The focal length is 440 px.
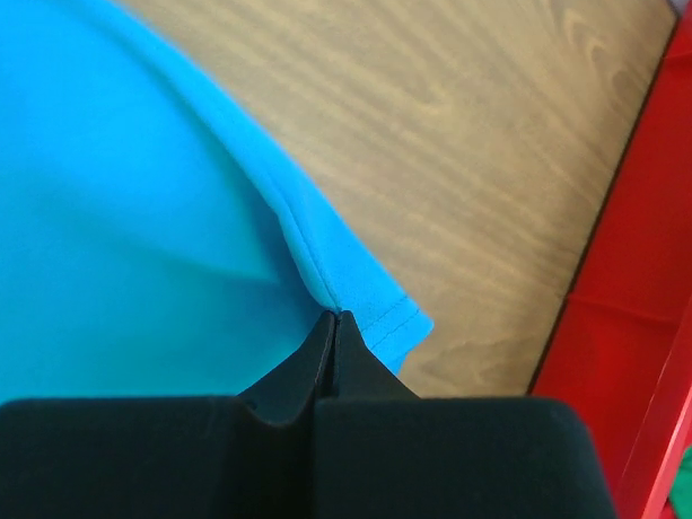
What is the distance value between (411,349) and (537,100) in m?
0.133

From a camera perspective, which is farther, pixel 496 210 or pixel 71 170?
pixel 496 210

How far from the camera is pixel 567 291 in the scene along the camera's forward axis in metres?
0.247

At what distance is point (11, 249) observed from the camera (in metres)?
0.119

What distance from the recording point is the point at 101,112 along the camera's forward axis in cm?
12.3

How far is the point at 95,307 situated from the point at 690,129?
0.275 meters

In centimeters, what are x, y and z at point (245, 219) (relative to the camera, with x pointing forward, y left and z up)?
(14.6, 3.3, 1.3)

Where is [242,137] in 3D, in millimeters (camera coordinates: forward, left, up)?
(140, 33, 39)

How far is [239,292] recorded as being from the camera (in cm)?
14.9

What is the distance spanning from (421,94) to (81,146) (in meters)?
0.123

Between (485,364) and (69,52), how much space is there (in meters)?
0.210

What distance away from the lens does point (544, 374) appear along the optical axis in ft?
0.776

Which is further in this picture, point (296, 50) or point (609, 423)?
point (609, 423)

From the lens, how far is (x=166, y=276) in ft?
0.452

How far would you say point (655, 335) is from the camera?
0.193 meters

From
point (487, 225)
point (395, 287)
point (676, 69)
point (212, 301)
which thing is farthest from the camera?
point (676, 69)

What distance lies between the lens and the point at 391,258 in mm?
184

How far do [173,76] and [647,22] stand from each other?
25.9 cm

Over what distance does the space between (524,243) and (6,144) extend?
0.209 meters

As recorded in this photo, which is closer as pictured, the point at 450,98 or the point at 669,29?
the point at 450,98

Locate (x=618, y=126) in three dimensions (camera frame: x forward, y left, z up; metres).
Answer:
(0.245, -0.154, 0.075)

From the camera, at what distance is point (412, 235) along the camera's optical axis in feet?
0.615

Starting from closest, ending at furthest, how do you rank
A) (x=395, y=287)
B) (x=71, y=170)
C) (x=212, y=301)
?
(x=71, y=170), (x=212, y=301), (x=395, y=287)
